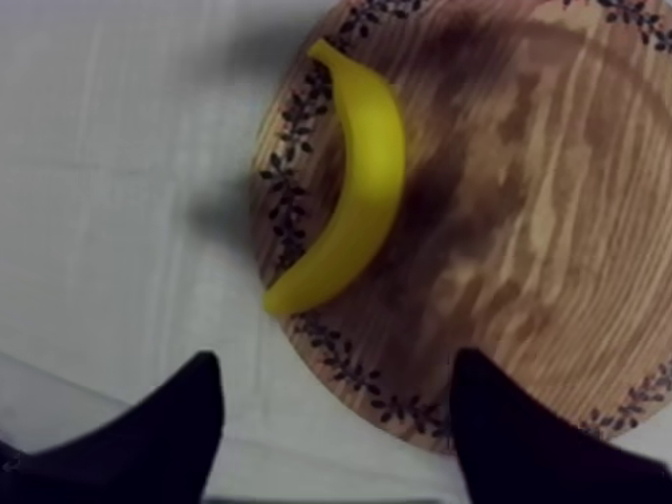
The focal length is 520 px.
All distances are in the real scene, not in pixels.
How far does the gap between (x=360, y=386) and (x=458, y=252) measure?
0.328ft

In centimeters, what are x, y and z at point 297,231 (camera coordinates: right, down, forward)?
(-2.2, -1.2, 30.2)

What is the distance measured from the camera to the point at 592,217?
0.272 m

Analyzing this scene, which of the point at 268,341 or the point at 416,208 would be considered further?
the point at 268,341

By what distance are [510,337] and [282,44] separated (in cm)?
22.2

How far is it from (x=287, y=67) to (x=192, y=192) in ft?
0.324

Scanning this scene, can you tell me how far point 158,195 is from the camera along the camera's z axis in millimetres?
329

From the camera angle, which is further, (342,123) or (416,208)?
(416,208)

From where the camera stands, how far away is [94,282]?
351mm

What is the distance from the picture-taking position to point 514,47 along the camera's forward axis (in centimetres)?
26.6

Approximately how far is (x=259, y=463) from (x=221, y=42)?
11.16 inches

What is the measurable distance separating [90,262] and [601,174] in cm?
34.3

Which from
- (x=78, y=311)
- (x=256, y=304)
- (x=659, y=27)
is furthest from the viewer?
(x=78, y=311)

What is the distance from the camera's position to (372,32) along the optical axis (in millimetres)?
277

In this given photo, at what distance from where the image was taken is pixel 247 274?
0.324 metres

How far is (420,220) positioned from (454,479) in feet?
0.567

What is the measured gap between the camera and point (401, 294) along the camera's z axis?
0.990 ft

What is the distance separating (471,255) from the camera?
0.291 m

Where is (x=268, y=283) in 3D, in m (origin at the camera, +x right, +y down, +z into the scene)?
(-0.040, 0.019, 0.310)

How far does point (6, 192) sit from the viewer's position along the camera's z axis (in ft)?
1.175

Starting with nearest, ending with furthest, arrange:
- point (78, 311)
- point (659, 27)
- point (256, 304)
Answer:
point (659, 27), point (256, 304), point (78, 311)

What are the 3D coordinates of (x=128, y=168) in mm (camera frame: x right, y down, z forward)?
(-141, -57, 331)

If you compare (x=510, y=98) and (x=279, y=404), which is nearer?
(x=510, y=98)
